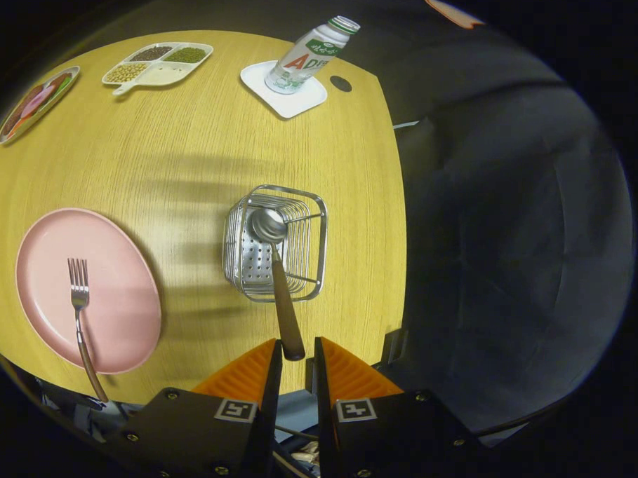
The pink plate at 118,299 appears at a camera distance of 16.5 centimetres.
Behind the spot at pixel 244,186, at a greater camera distance, sits the spot at pixel 340,99, by 11.5 centimetres.
The wooden table at 185,152 appears at a camera distance of 22.7 centimetres.
Measured in 3D, the distance from the white coaster at 287,99 to the wooden table at 185,152 is 19.2 centimetres.
The picture puts the white coaster at 287,99 at a depth of 30.5 centimetres.
The range from the camera to the spot at pixel 301,322 is 29.7 centimetres.
